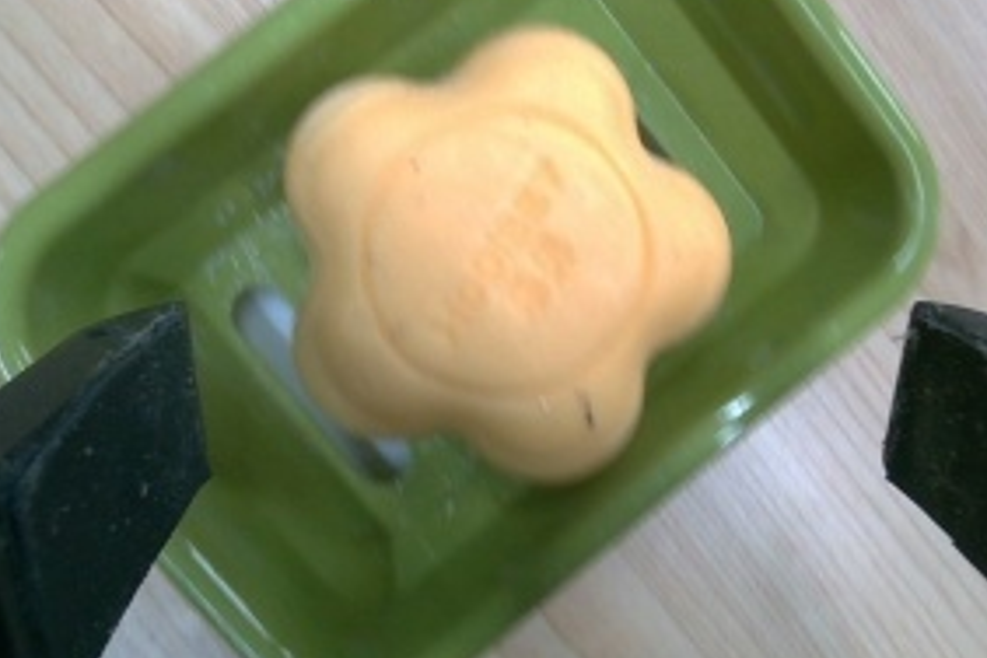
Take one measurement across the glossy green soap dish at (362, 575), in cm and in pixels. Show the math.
Actual size ≈ 8.8 cm
Edge pixels: (271, 14), (671, 492)
Size in pixels = √((671 - 271)² + (492 - 14)²) = 623 px
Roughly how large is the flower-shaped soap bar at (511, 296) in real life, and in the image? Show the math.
Actual size ≈ 5.9 cm
Edge pixels: (500, 37), (520, 474)
Size in pixels = √((520 - 500)² + (474 - 37)²) = 437 px
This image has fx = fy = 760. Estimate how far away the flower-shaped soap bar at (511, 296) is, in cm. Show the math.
Depth = focal length × actual size / size in pixels = 760 × 5.9 / 437 = 10.3 cm
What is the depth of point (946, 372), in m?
0.085
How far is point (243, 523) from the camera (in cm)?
11.9
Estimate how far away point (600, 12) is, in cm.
13.3
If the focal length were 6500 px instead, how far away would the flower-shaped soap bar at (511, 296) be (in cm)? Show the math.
Depth = focal length × actual size / size in pixels = 6500 × 5.9 / 437 = 87.8 cm
